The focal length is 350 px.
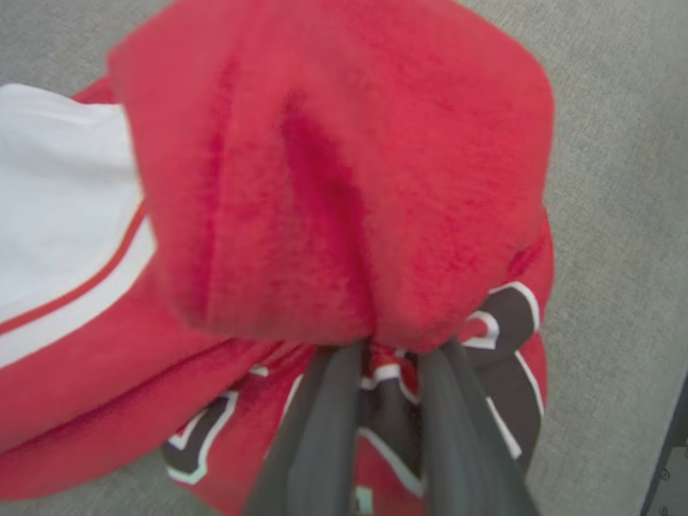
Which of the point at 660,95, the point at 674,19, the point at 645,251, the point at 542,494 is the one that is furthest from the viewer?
the point at 674,19

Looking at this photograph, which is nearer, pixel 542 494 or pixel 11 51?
pixel 542 494

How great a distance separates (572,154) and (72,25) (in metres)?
0.255

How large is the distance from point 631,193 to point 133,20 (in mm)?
261

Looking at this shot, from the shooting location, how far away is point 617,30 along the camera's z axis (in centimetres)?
19.0

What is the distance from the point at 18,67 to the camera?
6.45 inches

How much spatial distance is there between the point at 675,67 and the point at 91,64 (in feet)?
1.055

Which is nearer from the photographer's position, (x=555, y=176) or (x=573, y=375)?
(x=573, y=375)

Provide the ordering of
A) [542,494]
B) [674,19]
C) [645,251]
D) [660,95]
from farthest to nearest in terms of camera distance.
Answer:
[674,19] → [660,95] → [645,251] → [542,494]

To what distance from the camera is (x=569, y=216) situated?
0.488 ft

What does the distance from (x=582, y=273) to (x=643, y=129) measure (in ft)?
0.326

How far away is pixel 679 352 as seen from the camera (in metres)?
0.139

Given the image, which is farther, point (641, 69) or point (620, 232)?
point (641, 69)

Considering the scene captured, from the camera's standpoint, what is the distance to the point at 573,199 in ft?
0.497

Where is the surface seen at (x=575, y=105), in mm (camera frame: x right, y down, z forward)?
(120, -80, 168)

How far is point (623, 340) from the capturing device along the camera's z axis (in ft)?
0.450

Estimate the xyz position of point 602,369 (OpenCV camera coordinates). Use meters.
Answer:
(0.105, 0.046, 0.133)

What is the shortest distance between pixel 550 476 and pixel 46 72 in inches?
10.61

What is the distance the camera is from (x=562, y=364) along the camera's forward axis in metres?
0.131

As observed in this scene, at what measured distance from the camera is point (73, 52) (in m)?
0.166

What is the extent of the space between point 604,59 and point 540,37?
0.041m

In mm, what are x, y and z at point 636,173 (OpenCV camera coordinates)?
(148, -43, 160)

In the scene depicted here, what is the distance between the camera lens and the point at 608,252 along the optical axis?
0.481ft
